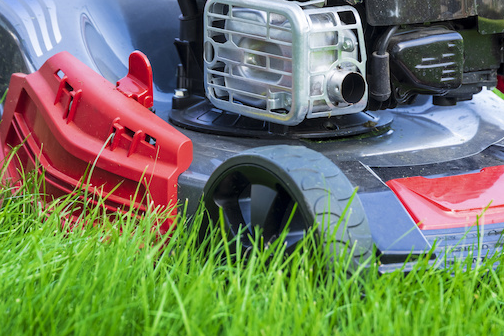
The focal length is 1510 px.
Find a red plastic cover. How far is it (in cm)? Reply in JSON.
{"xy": [89, 140], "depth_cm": 162.4}
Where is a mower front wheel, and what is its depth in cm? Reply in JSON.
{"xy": [289, 203], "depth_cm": 146.0}
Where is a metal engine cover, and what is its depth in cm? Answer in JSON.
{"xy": [284, 55], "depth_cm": 155.6}
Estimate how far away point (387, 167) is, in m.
1.564
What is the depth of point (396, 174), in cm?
156.3
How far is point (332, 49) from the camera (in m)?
1.553
